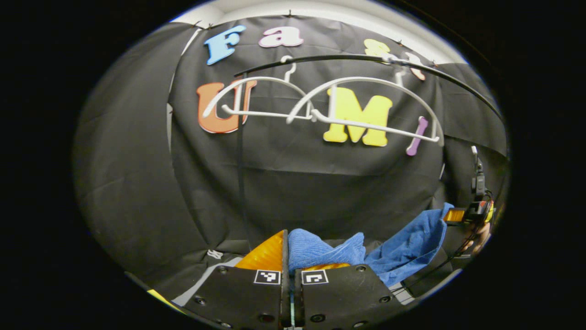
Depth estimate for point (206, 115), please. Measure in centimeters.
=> The distance between the lens and point (206, 115) is 15.7 centimeters.
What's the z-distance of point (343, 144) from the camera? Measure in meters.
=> The estimated depth of point (343, 144) from the camera is 0.620 meters.
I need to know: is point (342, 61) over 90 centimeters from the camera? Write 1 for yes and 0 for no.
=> 0
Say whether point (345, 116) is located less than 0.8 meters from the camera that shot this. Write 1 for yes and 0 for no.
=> 1
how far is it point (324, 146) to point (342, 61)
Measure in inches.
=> In the real scene, point (324, 146) and point (342, 61) are separated by 19.8 inches, point to point.
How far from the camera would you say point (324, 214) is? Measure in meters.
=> Along the camera's viewing axis, point (324, 214) is 0.736 meters out.
